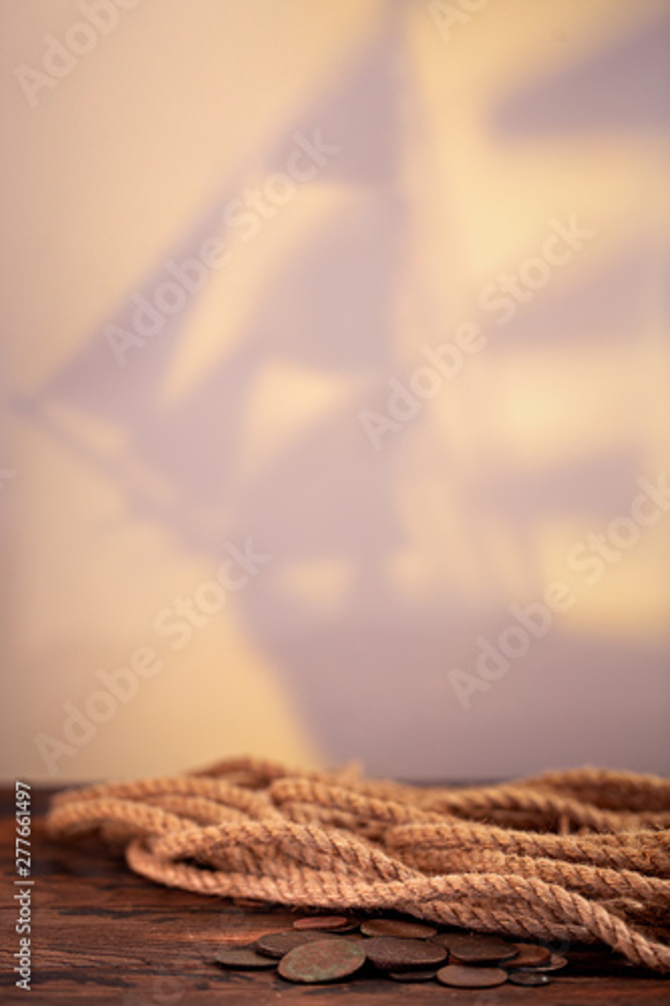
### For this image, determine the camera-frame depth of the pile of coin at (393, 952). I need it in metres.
0.428 m

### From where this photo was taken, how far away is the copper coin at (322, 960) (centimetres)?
42.6 cm

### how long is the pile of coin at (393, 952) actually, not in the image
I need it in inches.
4.4 in

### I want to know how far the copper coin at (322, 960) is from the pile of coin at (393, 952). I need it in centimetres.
2.3 cm

